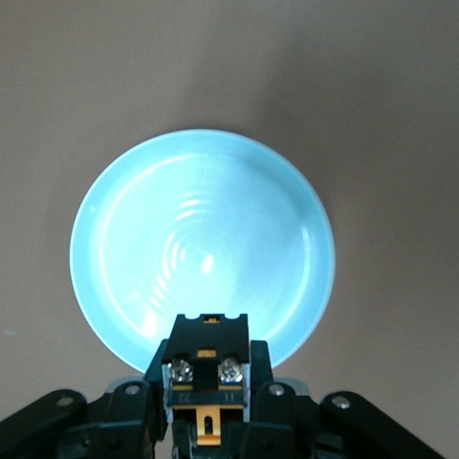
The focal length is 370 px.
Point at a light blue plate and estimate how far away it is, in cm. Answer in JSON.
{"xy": [200, 222], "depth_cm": 27.0}
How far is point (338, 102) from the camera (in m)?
0.261
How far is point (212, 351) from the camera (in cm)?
12.6
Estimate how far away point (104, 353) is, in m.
0.293
